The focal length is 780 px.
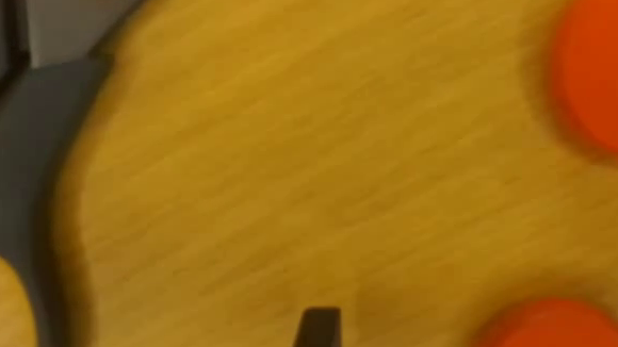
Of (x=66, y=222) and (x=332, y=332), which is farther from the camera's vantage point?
(x=66, y=222)

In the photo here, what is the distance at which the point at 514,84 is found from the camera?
0.158 m

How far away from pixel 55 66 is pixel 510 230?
0.096 m

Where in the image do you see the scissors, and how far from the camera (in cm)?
(25, 151), 15.9 cm

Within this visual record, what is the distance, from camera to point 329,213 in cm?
16.6

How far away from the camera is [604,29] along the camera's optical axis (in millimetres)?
145

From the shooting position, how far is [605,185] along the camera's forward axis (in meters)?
0.161

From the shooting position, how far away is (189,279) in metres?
0.172

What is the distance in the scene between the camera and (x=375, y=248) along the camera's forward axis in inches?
6.59

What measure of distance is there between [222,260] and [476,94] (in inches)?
2.54

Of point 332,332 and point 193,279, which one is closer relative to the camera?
point 332,332

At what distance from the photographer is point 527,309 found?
6.42 inches

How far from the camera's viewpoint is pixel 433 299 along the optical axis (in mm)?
169

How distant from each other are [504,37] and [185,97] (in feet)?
0.214

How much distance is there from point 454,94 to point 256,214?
0.159ft

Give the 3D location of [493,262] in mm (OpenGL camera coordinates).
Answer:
(40, -19, -166)

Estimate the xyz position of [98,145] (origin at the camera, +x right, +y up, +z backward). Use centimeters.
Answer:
(-4.2, 0.5, -16.7)
